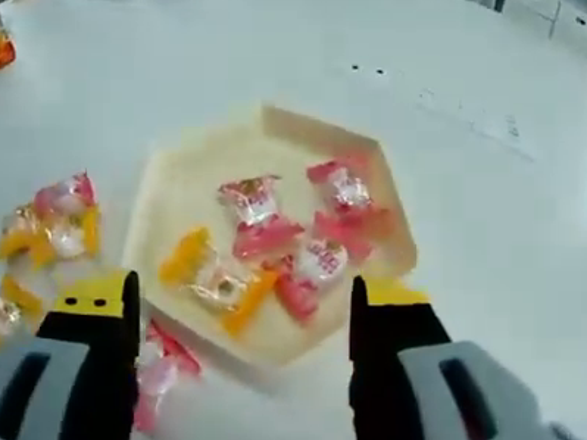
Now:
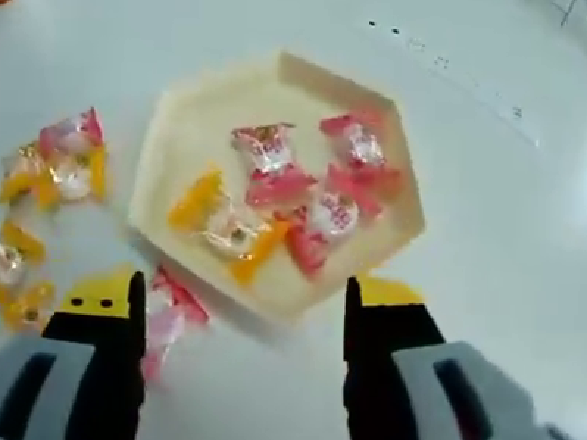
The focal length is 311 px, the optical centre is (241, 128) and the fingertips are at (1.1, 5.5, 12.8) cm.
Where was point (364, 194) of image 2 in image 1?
[352, 237]
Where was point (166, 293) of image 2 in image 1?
[158, 345]
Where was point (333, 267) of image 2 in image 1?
[324, 312]
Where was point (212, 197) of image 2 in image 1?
[200, 252]
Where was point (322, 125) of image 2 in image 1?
[308, 173]
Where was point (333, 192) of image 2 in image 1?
[320, 238]
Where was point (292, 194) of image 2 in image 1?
[278, 244]
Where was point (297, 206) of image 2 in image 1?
[284, 255]
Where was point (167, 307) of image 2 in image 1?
[159, 358]
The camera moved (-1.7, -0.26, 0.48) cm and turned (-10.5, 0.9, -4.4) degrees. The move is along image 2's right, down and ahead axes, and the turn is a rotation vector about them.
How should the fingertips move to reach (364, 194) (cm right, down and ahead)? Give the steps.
In image 1: (352, 237)
Lens distortion: significant, but it mostly cancels in the depth
With the camera's turn undone = (352, 237) rotated by (10.5, -0.9, 4.4) degrees = (335, 183)
Disparity in x = 335 - 364 = -29 px
Pixels from centre = 335 - 241 = 94 px
Depth = (focal length · move right - pixels from centre · move ahead) / disparity = (311 · (-1.7) - 94 · 0.48) / (-29) = (-528.7 - 45.12) / (-29) = -573.82 / (-29) = 19.8 cm
Right of the camera ≈ 8.4 cm
Down from the camera ≈ 4.6 cm
From the fingertips = (right, down, depth) - fingertips = (8.4, 4.6, 19.8) - (1.1, 5.5, 12.8) = (7.3, -0.9, 7.0) cm
Between the fingers? no
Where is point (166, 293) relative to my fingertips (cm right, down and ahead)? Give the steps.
In image 1: (158, 345)
Lens distortion: too large to triangulate
Estimated depth ≈ 16.7 cm
Right of the camera ≈ -4.6 cm
Down from the camera ≈ 10.1 cm
From the fingertips = (right, down, depth) - fingertips = (-4.6, 10.1, 16.7) - (1.1, 5.5, 12.8) = (-5.7, 4.6, 3.9) cm
Between the fingers? no
